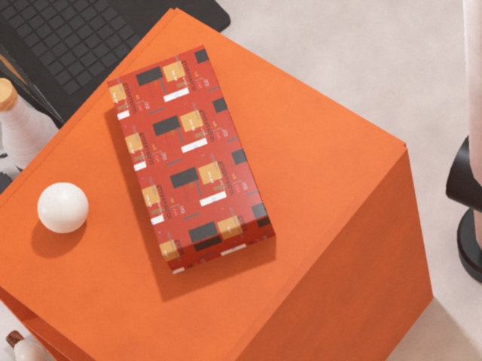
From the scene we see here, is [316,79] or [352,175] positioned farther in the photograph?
[316,79]

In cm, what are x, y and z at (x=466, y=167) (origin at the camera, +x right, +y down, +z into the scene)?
(21.1, -1.2, 122.4)

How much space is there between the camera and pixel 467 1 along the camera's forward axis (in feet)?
3.261

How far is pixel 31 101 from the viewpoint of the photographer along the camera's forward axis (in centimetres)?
145.7

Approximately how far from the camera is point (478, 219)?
128.9cm

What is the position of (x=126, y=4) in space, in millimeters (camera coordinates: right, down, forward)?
(-142, -218, 1619)

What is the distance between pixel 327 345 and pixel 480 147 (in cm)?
22.5

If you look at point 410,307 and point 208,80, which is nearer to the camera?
point 208,80

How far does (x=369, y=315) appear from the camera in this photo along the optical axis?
1236 mm

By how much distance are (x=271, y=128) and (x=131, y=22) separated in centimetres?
52.7

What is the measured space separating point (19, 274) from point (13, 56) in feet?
1.863

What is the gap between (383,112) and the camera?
58.63 inches

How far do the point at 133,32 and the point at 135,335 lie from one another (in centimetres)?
61.8

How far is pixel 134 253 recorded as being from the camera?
1096mm

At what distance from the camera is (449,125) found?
1465 millimetres

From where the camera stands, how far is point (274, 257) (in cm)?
106.9
